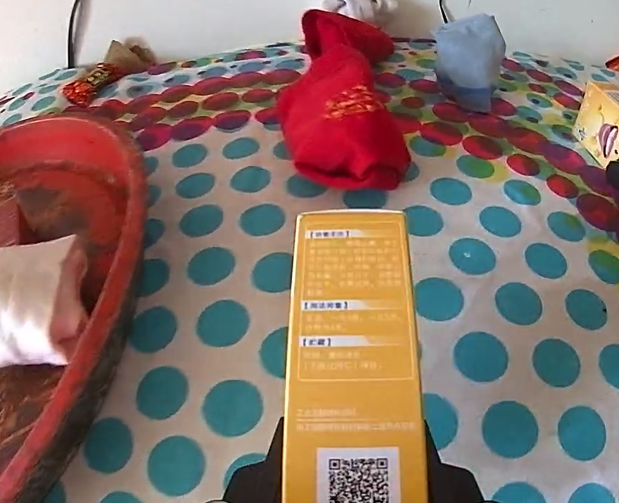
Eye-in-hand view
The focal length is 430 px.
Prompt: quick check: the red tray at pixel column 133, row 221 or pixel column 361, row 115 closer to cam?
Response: the red tray at pixel column 133, row 221

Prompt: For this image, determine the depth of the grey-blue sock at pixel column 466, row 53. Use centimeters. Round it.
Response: 27 cm

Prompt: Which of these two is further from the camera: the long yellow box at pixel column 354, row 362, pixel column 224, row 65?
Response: pixel column 224, row 65

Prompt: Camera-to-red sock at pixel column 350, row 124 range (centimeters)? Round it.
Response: 21 cm

